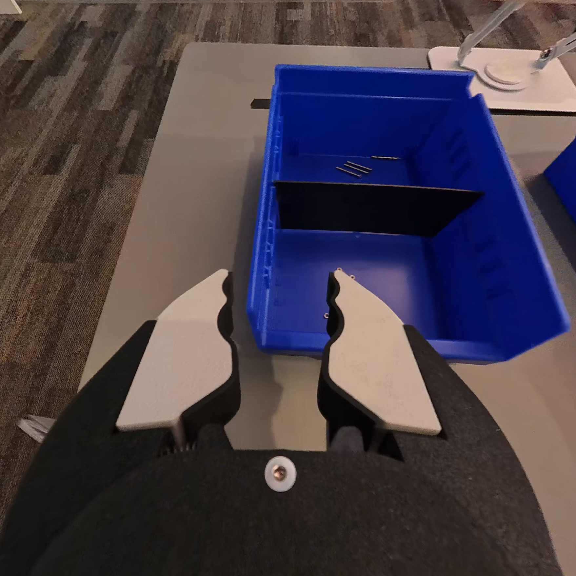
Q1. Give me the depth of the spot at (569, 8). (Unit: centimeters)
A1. 199.2 cm

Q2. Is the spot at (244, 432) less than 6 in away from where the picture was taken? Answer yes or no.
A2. no

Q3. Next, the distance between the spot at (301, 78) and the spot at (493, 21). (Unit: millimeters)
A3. 324 mm

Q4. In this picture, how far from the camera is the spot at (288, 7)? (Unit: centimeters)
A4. 199.0 cm

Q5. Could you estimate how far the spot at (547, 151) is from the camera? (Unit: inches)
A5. 15.4 in

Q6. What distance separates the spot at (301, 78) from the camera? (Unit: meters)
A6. 0.291 m

